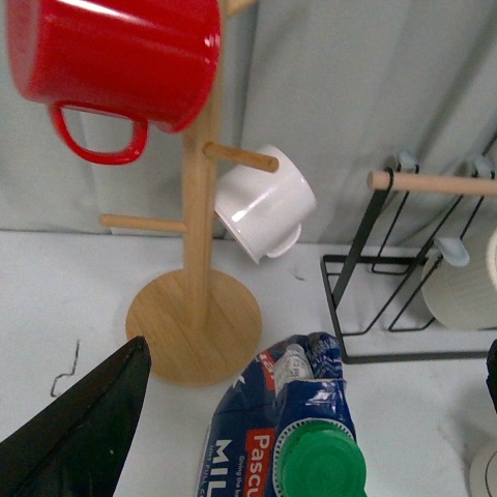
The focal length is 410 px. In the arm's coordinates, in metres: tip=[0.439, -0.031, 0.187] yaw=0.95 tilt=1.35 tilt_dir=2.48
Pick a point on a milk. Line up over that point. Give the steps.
Milk: pixel (288, 436)
Going straight down, the gripper lands at: (264, 445)
Gap right in the image ≈ 0.007 m
Gap up in the image ≈ 0.002 m
Image right, in the arm's axes = (cos(yaw), sin(yaw)) = (cos(0.95), sin(0.95)) = (0.582, 0.813)
Image up, in the arm's axes = (-sin(yaw), cos(yaw)) = (-0.813, 0.582)
Move = gap right × image right + gap up × image up = 0.007 × (0.582, 0.813) + 0.002 × (-0.813, 0.582) = (0.002, 0.007) m
New position = tip + move = (0.439, -0.031) + (0.002, 0.007) = (0.441, -0.024) m
Length of the move = √(0.002² + 0.007²) = 0.007 m
Lined up already (within 0.02 m)? 0.007 < 0.02, so yes
